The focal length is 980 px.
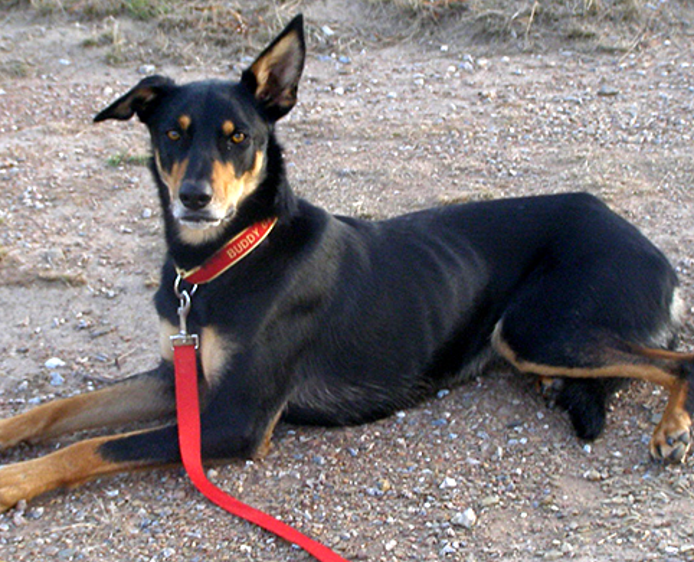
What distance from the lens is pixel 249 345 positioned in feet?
13.1

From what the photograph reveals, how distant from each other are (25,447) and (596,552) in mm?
2409

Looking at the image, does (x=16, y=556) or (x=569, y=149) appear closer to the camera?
(x=16, y=556)

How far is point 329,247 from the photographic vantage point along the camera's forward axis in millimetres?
4310

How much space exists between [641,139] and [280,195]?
353 cm

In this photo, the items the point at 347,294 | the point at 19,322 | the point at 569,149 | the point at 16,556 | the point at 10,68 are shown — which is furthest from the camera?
the point at 10,68

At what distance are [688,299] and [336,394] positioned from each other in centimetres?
198

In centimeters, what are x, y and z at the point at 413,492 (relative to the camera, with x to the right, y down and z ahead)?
(27, 84, 393)

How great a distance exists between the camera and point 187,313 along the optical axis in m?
4.06

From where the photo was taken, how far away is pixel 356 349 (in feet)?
14.3

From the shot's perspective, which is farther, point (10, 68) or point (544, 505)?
point (10, 68)

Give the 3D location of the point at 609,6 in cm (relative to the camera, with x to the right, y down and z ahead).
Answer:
(220, -229, 821)

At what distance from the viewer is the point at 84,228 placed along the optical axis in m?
6.04

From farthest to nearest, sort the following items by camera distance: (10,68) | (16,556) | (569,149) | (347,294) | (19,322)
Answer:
1. (10,68)
2. (569,149)
3. (19,322)
4. (347,294)
5. (16,556)

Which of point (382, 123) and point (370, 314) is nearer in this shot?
point (370, 314)

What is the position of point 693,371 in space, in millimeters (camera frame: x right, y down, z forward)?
(1454, 377, 4168)

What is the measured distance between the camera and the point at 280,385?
4114mm

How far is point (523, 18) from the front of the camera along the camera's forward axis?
8.24m

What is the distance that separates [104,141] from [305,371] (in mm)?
3529

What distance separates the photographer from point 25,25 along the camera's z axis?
884 cm

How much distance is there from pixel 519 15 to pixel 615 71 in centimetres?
105

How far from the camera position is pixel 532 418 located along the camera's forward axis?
4376 millimetres

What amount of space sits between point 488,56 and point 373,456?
4.74m
